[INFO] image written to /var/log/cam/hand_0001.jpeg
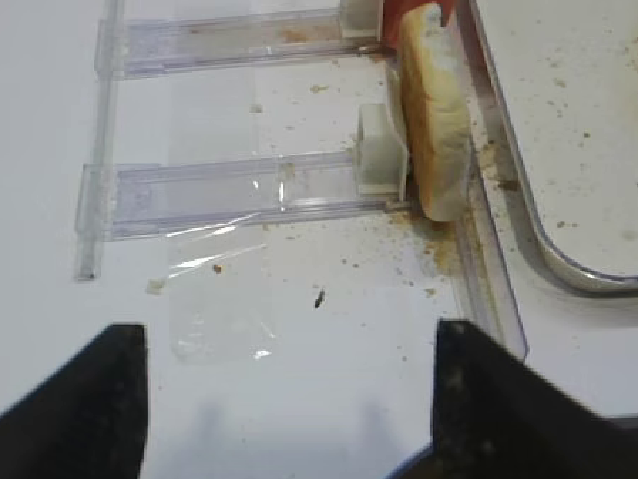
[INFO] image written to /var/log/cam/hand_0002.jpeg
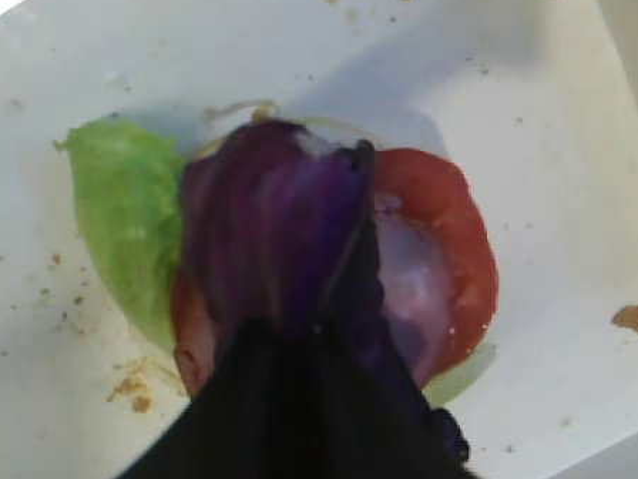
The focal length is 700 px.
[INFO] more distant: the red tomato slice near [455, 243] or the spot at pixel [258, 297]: the red tomato slice near [455, 243]
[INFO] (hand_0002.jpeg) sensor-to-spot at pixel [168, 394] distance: 0.200 m
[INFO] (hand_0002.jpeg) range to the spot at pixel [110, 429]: 0.202 m
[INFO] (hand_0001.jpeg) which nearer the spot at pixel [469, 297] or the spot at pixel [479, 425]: the spot at pixel [479, 425]
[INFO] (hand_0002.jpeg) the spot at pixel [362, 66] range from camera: 0.177 m
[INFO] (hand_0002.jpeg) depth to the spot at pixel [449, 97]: 0.183 m
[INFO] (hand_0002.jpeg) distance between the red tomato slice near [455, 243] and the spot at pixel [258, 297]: 0.063 m
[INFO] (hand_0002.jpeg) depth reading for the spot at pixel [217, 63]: 0.171 m
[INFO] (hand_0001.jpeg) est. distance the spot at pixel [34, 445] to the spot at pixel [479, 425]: 0.057 m
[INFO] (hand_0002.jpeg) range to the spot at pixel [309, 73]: 0.175 m
